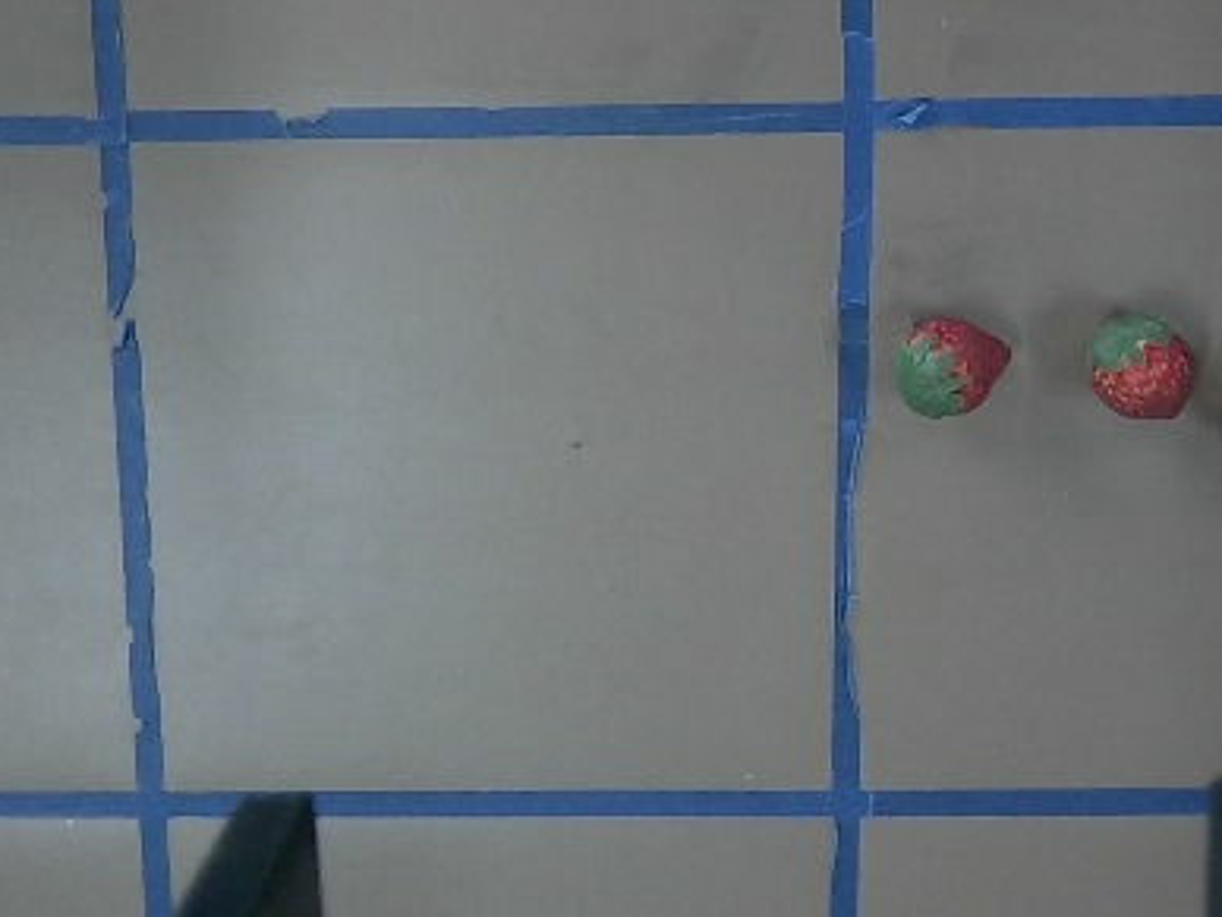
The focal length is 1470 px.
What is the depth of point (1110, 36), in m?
0.47
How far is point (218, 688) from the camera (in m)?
0.51
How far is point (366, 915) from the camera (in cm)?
52.0
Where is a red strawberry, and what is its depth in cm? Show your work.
Location: (1138, 360)
Endpoints: (1094, 365), (1195, 365)
Apparent size = 1195 - 1094 = 101 px
Physical size ~ 3.0 cm
Distance = focal length * physical size / apparent size = 1470 * 3.0 / 101 = 43.7 cm
